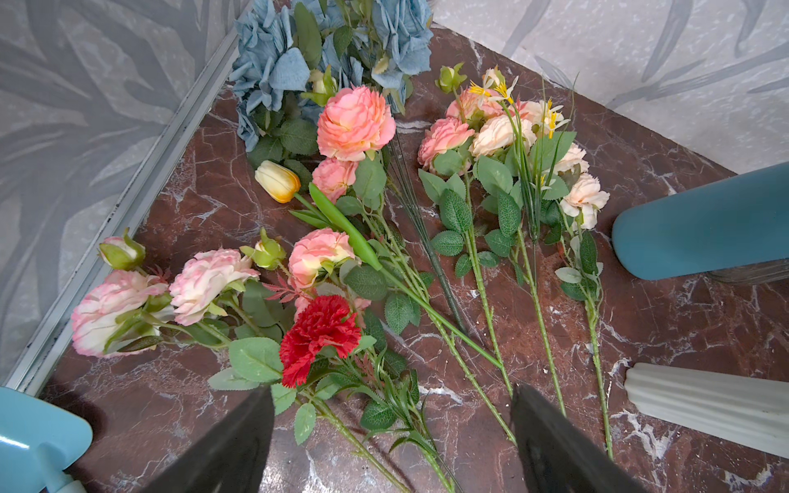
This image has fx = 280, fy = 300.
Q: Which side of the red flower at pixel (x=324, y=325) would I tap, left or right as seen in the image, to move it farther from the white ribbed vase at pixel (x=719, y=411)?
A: Right.
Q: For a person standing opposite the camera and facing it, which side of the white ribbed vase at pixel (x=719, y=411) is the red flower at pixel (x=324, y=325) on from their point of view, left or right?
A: Right.
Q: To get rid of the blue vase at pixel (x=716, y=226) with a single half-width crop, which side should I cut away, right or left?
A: Right.
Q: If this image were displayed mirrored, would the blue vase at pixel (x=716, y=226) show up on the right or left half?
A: Left.
